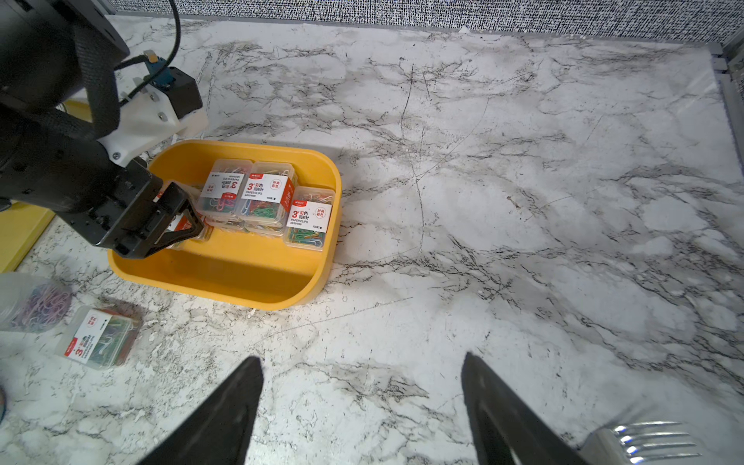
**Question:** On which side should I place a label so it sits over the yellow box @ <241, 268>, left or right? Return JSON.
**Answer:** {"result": "left"}

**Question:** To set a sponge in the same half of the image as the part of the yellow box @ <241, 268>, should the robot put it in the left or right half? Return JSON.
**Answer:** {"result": "left"}

